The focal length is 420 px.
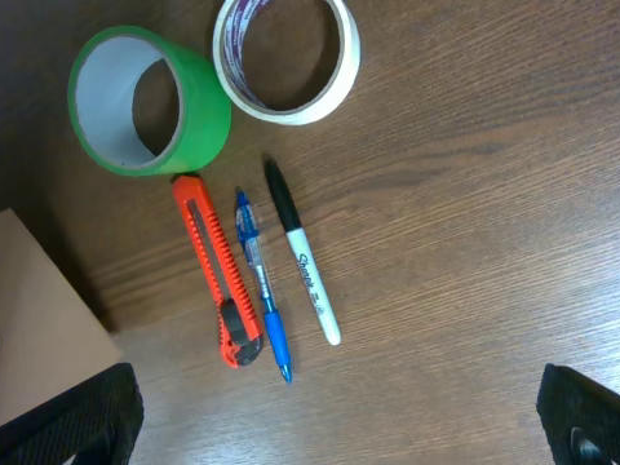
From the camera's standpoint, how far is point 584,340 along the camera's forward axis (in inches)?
9.84

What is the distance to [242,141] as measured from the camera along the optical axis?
30.3 cm

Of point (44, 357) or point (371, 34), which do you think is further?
point (44, 357)

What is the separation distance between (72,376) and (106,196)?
0.137 m

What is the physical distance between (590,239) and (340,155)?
0.165m

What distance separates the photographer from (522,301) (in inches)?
10.17

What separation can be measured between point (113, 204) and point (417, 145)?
0.244 metres

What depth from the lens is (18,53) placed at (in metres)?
0.353

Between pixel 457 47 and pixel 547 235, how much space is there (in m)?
0.128

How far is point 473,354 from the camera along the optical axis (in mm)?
274

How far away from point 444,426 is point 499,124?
209 mm

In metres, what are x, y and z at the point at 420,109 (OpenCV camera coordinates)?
(0.070, -0.078, 0.259)

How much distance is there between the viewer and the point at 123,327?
1.202 ft

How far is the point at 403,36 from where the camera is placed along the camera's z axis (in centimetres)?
25.5

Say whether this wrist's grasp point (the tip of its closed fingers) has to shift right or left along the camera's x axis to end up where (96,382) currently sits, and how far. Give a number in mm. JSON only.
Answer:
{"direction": "left", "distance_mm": 48}

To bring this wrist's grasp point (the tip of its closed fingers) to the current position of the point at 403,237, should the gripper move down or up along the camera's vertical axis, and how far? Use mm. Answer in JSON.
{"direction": "up", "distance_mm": 32}

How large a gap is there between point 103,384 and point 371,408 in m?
0.257

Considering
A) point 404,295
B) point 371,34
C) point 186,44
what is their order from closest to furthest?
point 371,34, point 404,295, point 186,44

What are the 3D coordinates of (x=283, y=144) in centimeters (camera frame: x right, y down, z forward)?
(-1.7, -6.1, 29.3)

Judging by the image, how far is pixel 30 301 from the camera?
1.011 feet

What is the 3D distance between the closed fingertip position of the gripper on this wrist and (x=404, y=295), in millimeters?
197

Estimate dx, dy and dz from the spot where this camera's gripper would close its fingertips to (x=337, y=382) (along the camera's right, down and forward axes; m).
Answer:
(0.014, 0.077, 0.216)

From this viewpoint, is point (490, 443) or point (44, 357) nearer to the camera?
point (490, 443)

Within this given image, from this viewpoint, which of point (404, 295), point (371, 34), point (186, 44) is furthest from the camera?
point (186, 44)

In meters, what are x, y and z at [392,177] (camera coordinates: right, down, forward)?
(0.054, -0.036, 0.272)

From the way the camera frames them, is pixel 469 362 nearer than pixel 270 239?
Yes

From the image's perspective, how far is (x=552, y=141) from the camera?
0.238 metres
